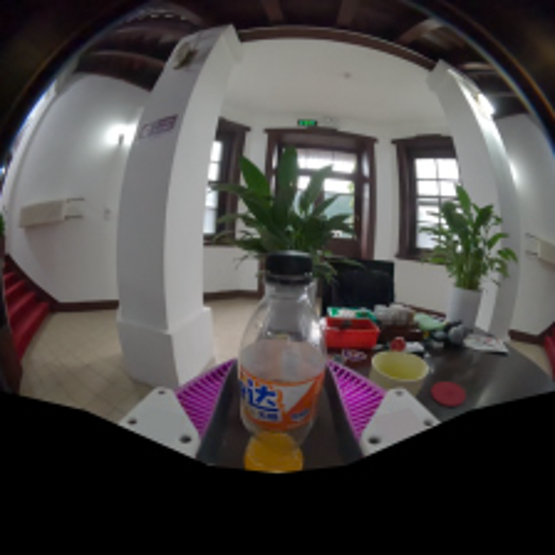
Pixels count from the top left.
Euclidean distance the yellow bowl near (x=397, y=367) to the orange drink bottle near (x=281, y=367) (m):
0.27
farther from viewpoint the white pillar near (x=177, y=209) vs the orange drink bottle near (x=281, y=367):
white pillar
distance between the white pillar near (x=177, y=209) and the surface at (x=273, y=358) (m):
1.23
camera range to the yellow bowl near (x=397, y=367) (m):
0.28
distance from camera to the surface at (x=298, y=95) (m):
2.58
